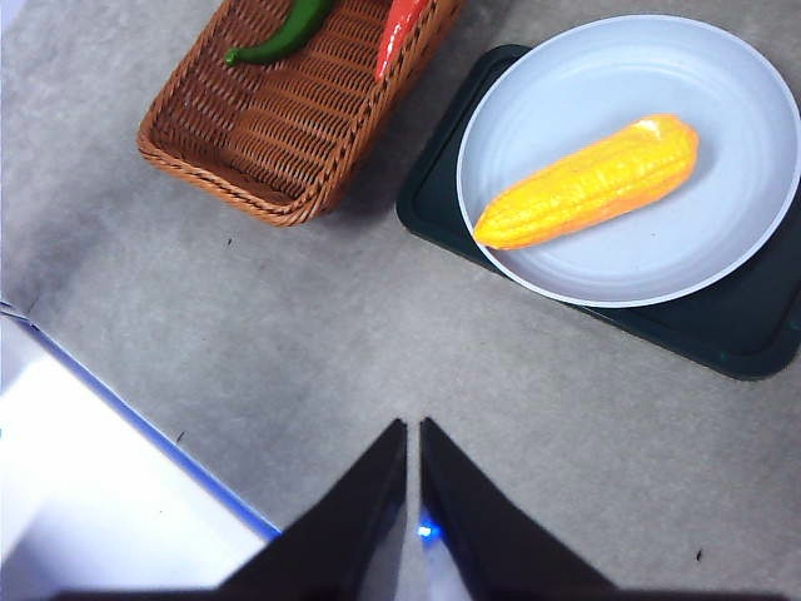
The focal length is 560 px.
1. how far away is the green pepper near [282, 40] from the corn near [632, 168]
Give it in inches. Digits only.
12
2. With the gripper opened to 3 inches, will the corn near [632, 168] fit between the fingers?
Yes.
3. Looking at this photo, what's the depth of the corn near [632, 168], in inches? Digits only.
13
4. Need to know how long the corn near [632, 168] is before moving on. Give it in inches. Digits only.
5
